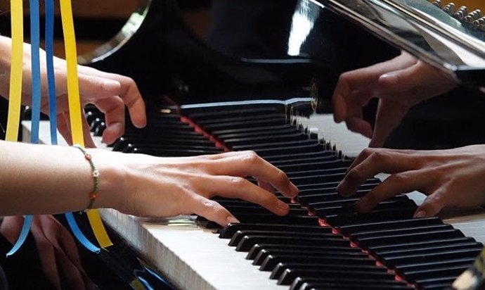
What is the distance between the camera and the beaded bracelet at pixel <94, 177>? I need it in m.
From the viewpoint of this photo, the beaded bracelet at pixel <94, 177> is 1.28 metres away.
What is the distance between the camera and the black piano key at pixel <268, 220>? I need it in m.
From the viewpoint of this photo, the black piano key at pixel <268, 220> is 1.25 metres away.
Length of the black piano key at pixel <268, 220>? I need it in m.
Measured end to end, the black piano key at pixel <268, 220> is approximately 0.09 metres.
